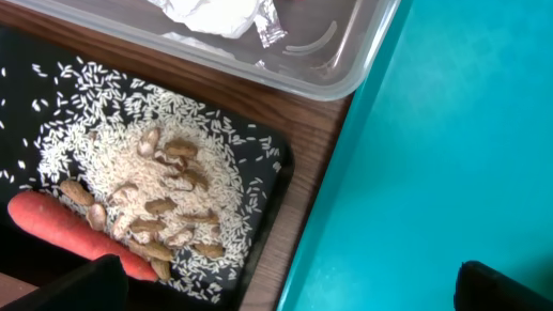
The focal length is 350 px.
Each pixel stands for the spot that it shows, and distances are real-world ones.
What's the spatial distance between pixel column 42, row 215 and pixel column 208, row 9? A rough figure will do.
Answer:
22 cm
Say the depth of pixel column 446, row 4. A rough figure will do.
Answer:
23 cm
Work out how far pixel column 79, row 59 is from the camera's viewpoint. A rough figure will do.
Answer:
27 cm
Pixel column 446, row 4 and pixel column 403, row 16: distance? A rough figure will do.
Answer:
3 cm
How far is pixel column 504, row 70 from where the picture was taken? A rough figure will do.
Answer:
23 cm
